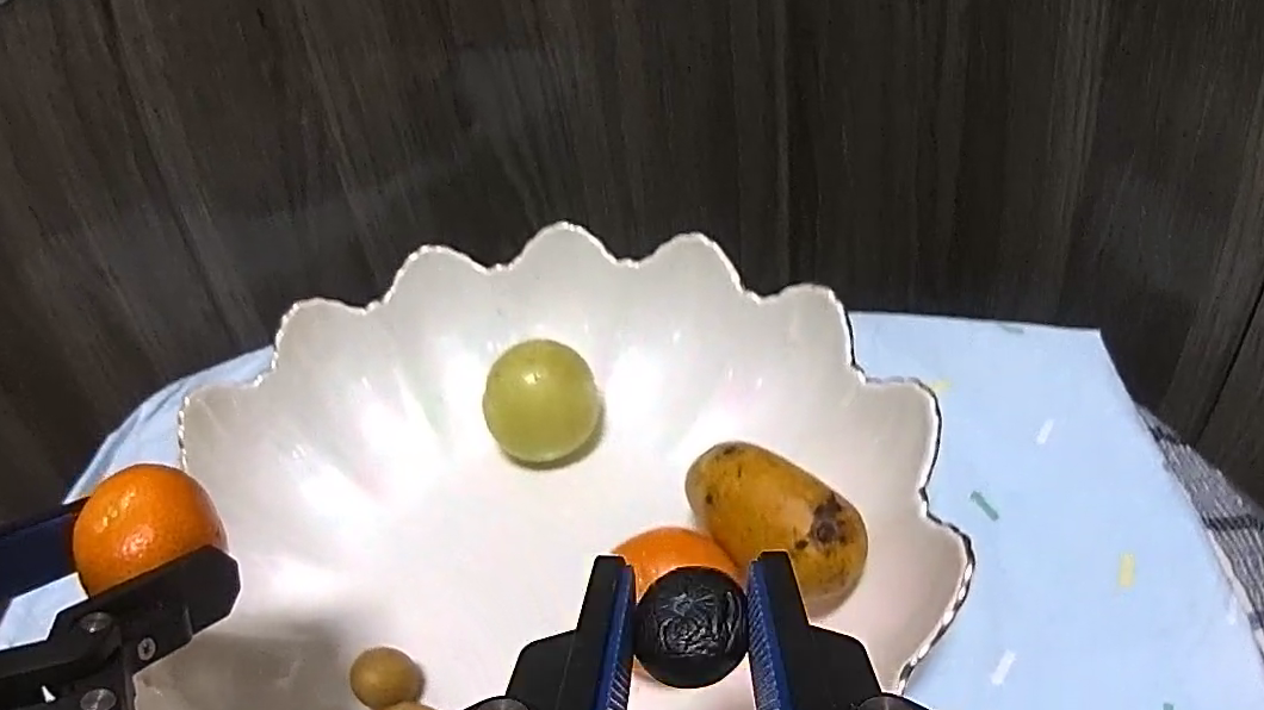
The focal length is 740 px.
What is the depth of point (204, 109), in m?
0.33
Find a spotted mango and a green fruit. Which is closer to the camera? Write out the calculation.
Spotted mango: pixel (780, 523), depth ~ 20.2 cm
Green fruit: pixel (541, 400), depth ~ 27.5 cm
Comparison: 20.2 < 27.5
Closer to the camera: spotted mango
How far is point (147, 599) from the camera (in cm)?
11.9
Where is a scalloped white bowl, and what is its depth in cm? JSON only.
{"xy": [321, 349], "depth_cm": 28.6}
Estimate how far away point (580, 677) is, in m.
0.09
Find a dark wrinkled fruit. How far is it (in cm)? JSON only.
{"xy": [693, 627], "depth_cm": 10.9}
